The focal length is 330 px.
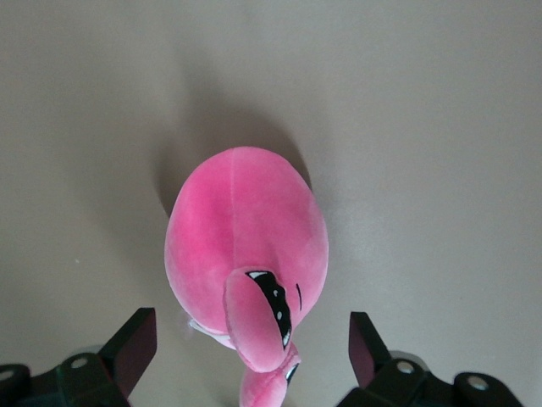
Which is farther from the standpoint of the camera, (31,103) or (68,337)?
(68,337)

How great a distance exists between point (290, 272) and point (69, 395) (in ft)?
0.483

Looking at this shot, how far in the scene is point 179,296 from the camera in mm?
259

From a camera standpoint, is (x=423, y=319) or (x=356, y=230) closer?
(x=356, y=230)

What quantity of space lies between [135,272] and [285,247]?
0.809ft

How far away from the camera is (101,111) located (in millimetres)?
299

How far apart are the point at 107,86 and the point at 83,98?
0.090 ft

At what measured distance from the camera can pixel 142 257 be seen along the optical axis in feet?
1.248

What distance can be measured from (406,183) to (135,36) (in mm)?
276

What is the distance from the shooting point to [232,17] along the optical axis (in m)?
0.258

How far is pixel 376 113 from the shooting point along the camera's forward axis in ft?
0.950

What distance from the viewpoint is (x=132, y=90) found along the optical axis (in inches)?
11.36

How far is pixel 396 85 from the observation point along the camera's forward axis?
0.278m

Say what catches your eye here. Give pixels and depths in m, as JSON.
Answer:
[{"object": "toy", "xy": [246, 238], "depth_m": 0.220}]

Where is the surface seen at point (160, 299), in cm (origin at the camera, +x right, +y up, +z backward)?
(-14.3, -11.7, -41.2)

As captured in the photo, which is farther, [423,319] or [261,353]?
[423,319]

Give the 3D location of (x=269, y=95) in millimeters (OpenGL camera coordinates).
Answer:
(-3, 97, -286)

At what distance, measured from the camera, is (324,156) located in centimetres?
31.1
